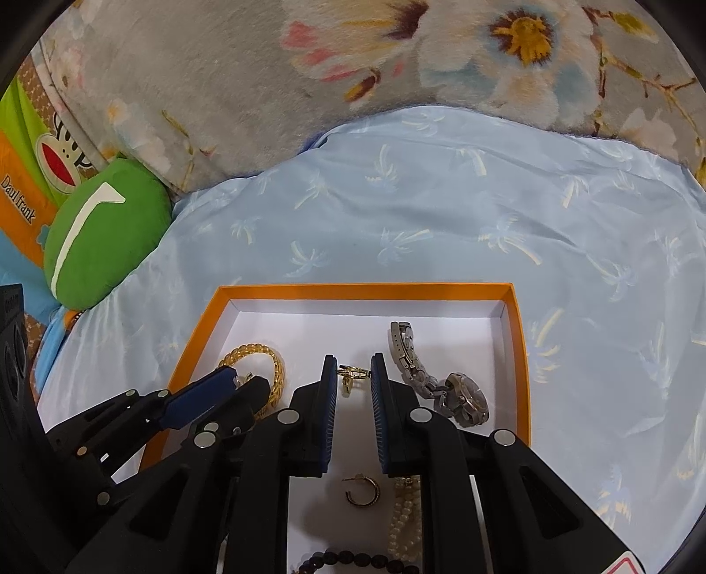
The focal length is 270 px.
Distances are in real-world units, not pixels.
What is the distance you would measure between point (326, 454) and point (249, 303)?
0.518ft

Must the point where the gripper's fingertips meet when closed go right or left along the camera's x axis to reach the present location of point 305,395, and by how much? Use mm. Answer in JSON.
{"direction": "left", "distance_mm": 19}

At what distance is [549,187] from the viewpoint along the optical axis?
0.175m

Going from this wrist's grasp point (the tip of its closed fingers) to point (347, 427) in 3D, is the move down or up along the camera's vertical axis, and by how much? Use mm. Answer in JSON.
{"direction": "down", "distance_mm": 35}

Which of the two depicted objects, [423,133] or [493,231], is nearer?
[493,231]

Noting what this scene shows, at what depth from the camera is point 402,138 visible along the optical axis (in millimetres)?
245

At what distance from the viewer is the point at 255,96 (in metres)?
0.265

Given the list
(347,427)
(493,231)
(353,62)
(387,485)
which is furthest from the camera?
(353,62)

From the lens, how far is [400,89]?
241 millimetres

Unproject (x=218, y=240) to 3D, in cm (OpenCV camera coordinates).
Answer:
(-15.8, -6.5, 28.4)

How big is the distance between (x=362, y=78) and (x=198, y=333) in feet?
0.997

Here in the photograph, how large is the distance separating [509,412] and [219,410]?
0.137 metres

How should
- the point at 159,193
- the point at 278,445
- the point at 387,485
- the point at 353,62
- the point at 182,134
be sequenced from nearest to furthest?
the point at 278,445 < the point at 387,485 < the point at 353,62 < the point at 182,134 < the point at 159,193

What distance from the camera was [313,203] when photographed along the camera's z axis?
10.70 inches

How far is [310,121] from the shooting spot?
301mm

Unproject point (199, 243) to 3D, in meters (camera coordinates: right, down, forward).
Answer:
(-0.192, -0.066, 0.294)

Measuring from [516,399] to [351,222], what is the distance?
7.72 inches

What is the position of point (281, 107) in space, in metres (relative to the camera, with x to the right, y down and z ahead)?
(-0.094, -0.244, 0.283)

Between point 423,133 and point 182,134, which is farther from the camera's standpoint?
point 182,134

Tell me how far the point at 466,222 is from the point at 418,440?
0.591 ft

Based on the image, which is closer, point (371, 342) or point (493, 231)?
point (371, 342)

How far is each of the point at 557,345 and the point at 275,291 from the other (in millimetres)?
189

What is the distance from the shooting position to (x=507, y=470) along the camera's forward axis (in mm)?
53

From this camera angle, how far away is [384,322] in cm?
17.3

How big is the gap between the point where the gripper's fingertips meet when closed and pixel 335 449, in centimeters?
4.7

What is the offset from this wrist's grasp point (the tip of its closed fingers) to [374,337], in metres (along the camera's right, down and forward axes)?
(0.011, -0.011, 0.040)

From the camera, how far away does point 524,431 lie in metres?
0.089
